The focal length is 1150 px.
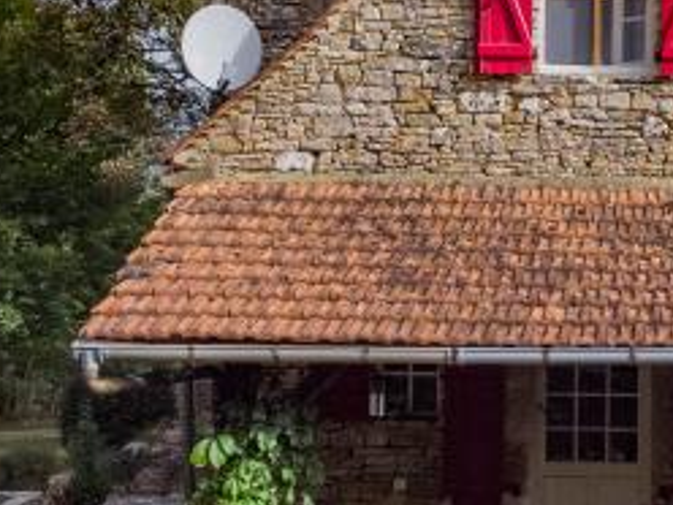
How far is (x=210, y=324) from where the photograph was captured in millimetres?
7616

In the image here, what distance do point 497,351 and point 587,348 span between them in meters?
0.56

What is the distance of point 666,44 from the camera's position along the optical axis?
905 centimetres

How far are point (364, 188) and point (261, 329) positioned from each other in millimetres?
2185

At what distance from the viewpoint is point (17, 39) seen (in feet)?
65.9

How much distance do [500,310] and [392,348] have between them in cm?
83

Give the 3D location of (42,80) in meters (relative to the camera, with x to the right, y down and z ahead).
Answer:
(-5.01, -2.96, 20.05)

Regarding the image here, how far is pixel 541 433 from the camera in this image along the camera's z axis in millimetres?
9482

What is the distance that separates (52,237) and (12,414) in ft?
37.1

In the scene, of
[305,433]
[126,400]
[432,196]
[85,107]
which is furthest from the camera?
[85,107]

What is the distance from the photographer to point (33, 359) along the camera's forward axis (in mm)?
20238

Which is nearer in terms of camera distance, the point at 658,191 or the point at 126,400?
the point at 658,191

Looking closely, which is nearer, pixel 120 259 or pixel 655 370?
pixel 655 370

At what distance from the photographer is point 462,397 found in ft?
30.7

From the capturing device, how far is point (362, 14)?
9.44m

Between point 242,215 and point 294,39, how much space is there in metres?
2.19

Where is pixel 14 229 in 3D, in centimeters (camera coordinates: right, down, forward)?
(-508, -38, 1878)

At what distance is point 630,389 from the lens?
9420 millimetres

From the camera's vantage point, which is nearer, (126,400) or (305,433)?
(305,433)

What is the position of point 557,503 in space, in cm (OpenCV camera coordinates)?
(182, 206, 946)

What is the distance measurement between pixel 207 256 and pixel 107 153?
1290 cm

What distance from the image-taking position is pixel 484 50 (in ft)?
30.1

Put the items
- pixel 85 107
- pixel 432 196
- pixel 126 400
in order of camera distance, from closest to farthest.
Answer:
pixel 432 196 < pixel 126 400 < pixel 85 107
